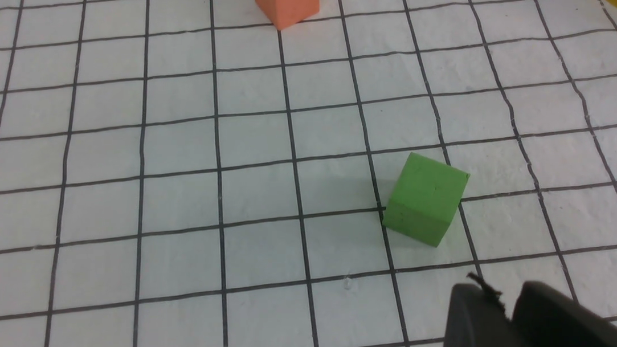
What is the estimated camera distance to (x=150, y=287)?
0.28 meters

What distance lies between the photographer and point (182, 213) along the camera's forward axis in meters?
0.31

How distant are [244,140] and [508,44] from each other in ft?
0.67

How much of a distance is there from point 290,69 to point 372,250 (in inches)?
5.71

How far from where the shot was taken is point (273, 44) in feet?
1.24

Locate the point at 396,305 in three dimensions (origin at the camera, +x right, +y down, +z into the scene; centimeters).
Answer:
(4.8, 7.3, 28.2)

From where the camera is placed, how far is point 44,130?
33.8 centimetres

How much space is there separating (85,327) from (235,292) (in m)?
0.08

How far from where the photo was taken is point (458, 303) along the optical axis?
0.11 m

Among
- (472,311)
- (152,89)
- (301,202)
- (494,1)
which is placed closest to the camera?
(472,311)

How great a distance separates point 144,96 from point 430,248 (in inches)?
8.41

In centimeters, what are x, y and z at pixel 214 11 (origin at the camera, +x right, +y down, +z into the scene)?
(-7.1, -12.2, 39.2)

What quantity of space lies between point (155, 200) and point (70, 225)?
2.01 inches

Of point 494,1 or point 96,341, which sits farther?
point 494,1

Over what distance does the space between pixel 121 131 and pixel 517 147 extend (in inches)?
10.11

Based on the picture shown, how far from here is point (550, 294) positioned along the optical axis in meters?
0.11

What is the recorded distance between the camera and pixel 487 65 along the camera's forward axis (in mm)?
369

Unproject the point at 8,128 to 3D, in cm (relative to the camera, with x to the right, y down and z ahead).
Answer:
(-19.8, -3.0, 33.8)

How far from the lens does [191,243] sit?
29.9 cm

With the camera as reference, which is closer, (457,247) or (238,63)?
(457,247)

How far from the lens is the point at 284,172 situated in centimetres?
32.3

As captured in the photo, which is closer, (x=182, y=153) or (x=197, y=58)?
(x=182, y=153)

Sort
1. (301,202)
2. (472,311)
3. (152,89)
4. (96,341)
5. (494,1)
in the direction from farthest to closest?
(494,1) → (152,89) → (301,202) → (96,341) → (472,311)
